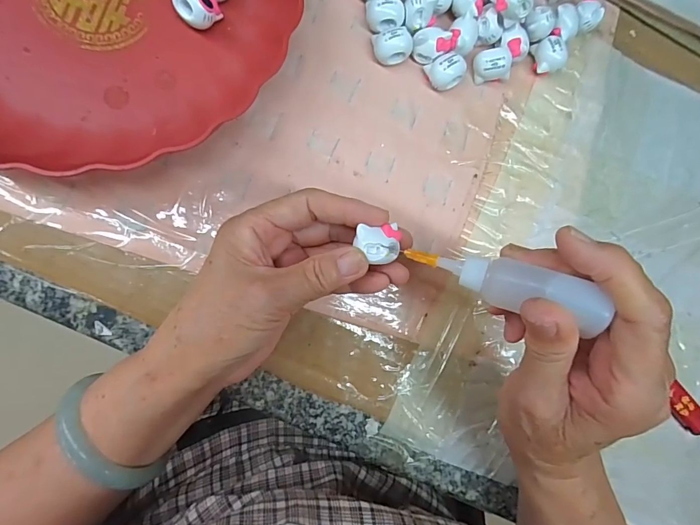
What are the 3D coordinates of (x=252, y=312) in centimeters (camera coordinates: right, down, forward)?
(-4.6, 2.4, 18.5)

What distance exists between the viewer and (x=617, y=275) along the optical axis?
5.79 inches

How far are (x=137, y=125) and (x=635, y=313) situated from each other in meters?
0.276

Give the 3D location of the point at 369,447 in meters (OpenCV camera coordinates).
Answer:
(0.013, 0.128, 0.270)

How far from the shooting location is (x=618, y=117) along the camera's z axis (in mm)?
315

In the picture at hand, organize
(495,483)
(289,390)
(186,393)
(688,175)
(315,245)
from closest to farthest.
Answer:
(186,393) < (315,245) < (289,390) < (495,483) < (688,175)

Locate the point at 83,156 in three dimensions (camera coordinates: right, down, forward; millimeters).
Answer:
(-155, -62, 229)

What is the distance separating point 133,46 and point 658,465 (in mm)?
481

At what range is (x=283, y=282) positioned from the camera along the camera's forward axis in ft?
0.630

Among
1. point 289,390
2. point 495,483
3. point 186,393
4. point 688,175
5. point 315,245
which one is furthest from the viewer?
point 688,175

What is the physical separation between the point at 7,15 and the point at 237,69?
133 millimetres

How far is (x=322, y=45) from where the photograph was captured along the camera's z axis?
271 mm

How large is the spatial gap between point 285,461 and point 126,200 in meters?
0.208

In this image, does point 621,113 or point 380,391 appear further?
point 621,113

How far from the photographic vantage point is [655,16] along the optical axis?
31.4 cm

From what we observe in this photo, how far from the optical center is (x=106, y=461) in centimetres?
19.3

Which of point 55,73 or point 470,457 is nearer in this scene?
point 55,73

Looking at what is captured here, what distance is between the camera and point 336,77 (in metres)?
0.271

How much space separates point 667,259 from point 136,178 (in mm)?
396

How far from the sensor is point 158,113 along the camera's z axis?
24.5 cm

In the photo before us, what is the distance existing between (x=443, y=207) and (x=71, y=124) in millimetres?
242

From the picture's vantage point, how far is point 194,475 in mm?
283

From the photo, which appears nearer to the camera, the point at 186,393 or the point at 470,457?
the point at 186,393
